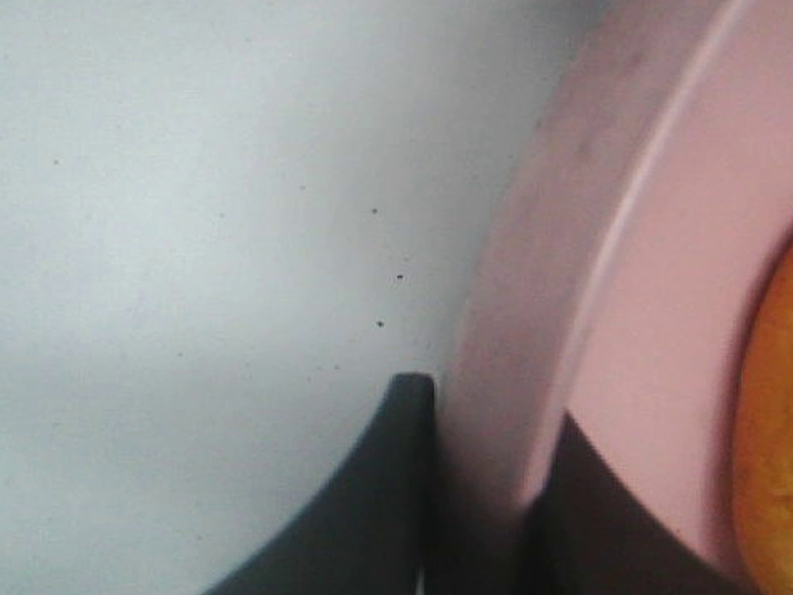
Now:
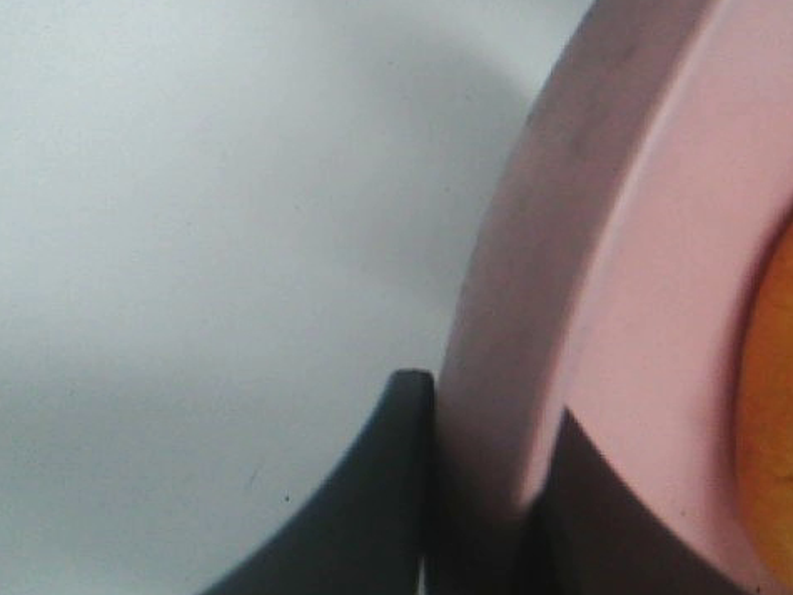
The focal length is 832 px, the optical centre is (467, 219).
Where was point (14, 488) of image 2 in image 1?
out of view
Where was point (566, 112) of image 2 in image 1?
moved
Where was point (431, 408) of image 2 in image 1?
on the gripper
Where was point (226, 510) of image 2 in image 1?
out of view
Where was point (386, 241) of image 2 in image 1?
[27, 489]
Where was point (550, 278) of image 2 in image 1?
moved
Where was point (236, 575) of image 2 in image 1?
on the gripper
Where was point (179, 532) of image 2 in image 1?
out of view
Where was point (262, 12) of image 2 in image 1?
out of view
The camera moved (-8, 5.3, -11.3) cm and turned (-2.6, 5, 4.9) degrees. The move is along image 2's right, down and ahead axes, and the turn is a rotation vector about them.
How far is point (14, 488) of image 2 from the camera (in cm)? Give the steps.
Match in image 1: out of view, so can't triangulate
Depth by eye ≈ 23.2 cm
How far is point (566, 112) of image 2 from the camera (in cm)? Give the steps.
Match in image 1: it moved, so can't triangulate
Depth by eye ≈ 8.9 cm
